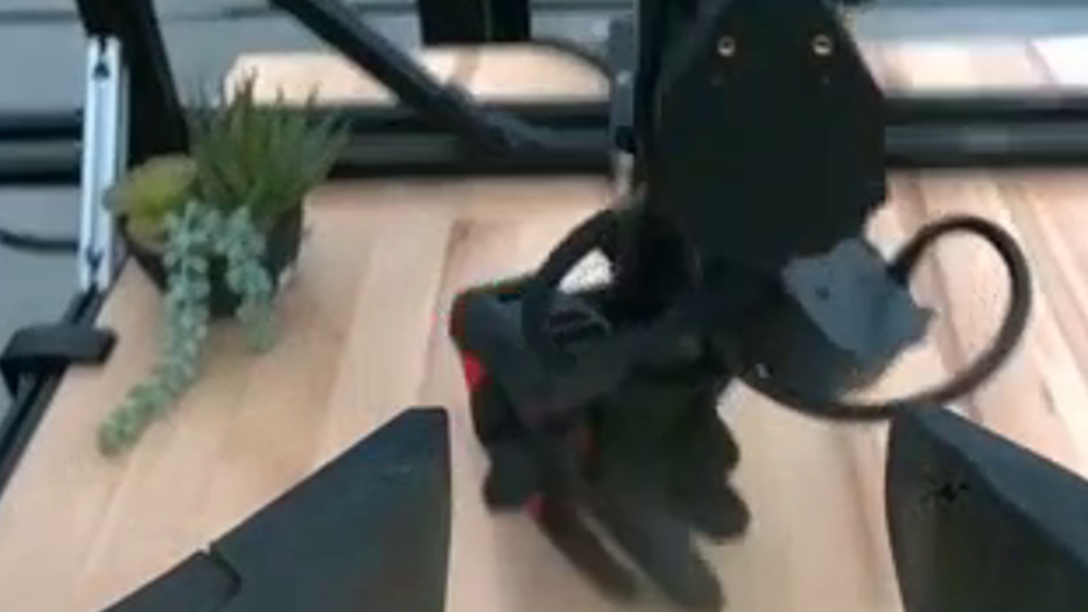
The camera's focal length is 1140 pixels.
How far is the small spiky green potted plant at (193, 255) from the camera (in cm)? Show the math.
Physical size ≈ 20.0 cm
Endpoints: (120, 454), (255, 89)
Apparent size = √((255 − 120)² + (454 − 89)²) = 389 px
Distance = focal length × physical size / apparent size = 1140 × 20.0 / 389 = 58.6 cm
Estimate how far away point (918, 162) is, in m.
0.738
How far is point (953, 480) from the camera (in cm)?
8.9
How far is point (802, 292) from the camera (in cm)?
35.5
